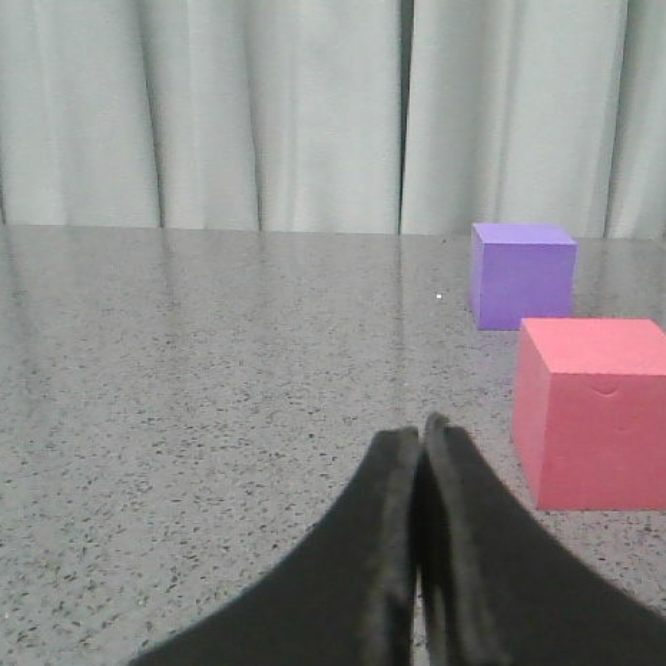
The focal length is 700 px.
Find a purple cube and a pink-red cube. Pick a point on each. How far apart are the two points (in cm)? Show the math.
Purple cube: at (522, 278), depth ≈ 45.6 cm
Pink-red cube: at (607, 390), depth ≈ 26.3 cm
Difference across the image ≈ 5.1 cm
Depth difference = 45.6 - 26.3 = 19.3 cm
Straight-line distance = √(difference across the image² + depth difference²) = √(5.1² + 19.3²) = 20.0 cm
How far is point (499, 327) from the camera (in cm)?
46.7
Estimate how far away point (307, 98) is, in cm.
68.0
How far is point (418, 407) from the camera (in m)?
0.36
